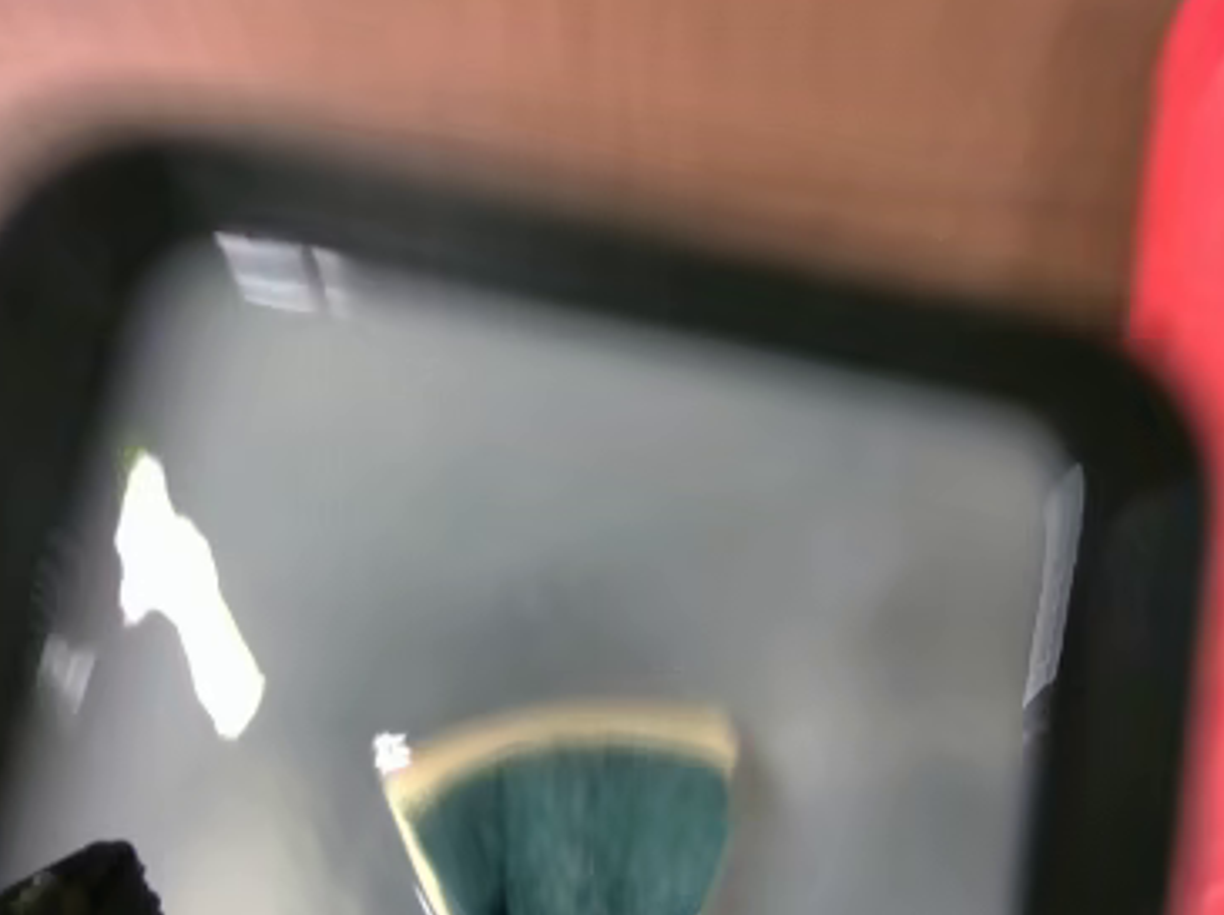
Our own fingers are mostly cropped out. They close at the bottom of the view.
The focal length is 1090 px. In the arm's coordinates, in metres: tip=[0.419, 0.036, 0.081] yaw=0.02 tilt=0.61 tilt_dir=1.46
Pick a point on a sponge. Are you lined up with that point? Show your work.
Sponge: at (554, 886)
Going straight down, the gripper lands at: (649, 786)
Offset right in the image ≈ -0.014 m
Offset up in the image ≈ -0.012 m
Image right, in the arm's axes = (cos(yaw), sin(yaw)) = (cos(0.02), sin(0.02)) = (1.000, 0.020)
Image up, in the arm's axes = (-sin(yaw), cos(yaw)) = (-0.020, 1.000)
Move = offset right × image right + offset up × image up = -0.014 × (1.000, 0.020) + (-0.012) × (-0.020, 1.000) = (-0.014, -0.012) m
Target = tip + move = (0.419, 0.036) + (-0.014, -0.012) = (0.405, 0.024) m
Length of the move = √((-0.014)² + (-0.012)²) = 0.018 m
Lined up (within 0.02 m)? 0.018 < 0.02, so yes
